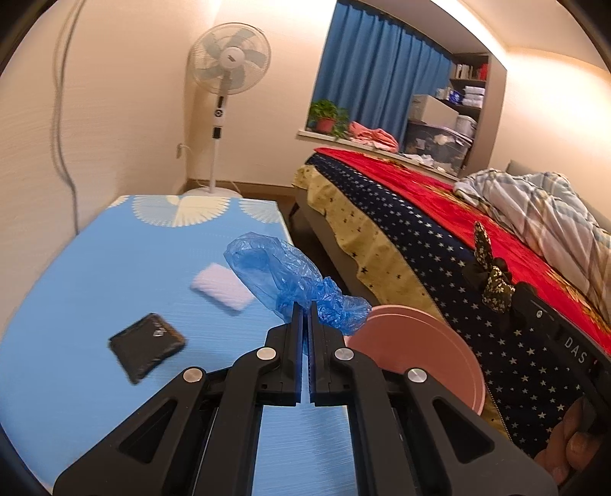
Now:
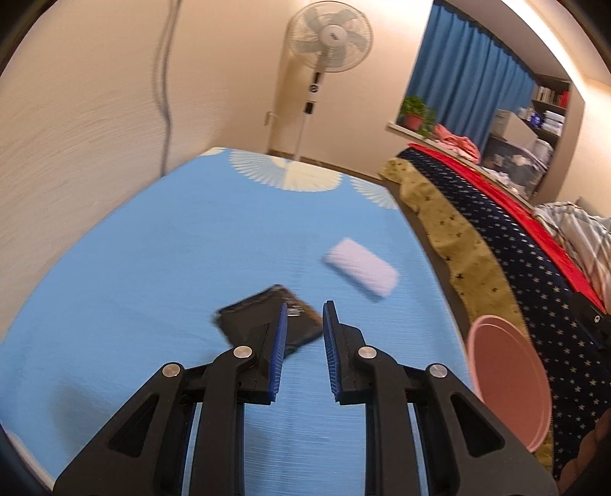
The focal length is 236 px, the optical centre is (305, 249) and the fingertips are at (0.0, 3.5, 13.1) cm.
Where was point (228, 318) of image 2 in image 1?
[117, 343]
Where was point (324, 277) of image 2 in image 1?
[191, 301]
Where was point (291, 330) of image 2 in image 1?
[156, 347]
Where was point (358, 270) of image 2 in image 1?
[218, 291]
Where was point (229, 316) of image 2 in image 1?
[117, 341]
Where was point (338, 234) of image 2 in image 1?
[210, 259]
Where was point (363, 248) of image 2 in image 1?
[226, 270]
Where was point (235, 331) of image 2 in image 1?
[121, 353]
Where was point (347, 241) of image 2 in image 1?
[213, 265]
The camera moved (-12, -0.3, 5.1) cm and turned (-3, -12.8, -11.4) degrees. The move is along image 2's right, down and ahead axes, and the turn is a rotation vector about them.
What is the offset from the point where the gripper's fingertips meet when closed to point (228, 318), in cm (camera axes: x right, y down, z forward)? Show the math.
Match in image 1: (117, 343)
Lens distortion: too large to triangulate
Estimated depth ≈ 19.0 cm
Right of the camera ≈ -6.6 cm
Down from the camera ≈ 6.0 cm
From the fingertips = (right, down, depth) - fingertips = (-6.6, 6.0, 19.0) - (0.0, 3.5, 13.1) = (-6.6, 2.5, 5.9) cm
Between the fingers? no
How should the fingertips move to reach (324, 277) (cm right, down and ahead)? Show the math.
Match in image 1: (191, 301)
Lens distortion: too large to triangulate
Estimated depth ≈ 26.8 cm
Right of the camera = (x - centre x) × depth / focal length = (324 - 305) × 26.8 / 236 = 2.2 cm
Down from the camera = (y - centre y) × depth / focal length = (277 - 249) × 26.8 / 236 = 3.2 cm
From the fingertips = (right, down, depth) - fingertips = (2.2, 3.2, 26.8) - (0.0, 3.5, 13.1) = (2.2, -0.3, 13.7) cm
Between the fingers? no
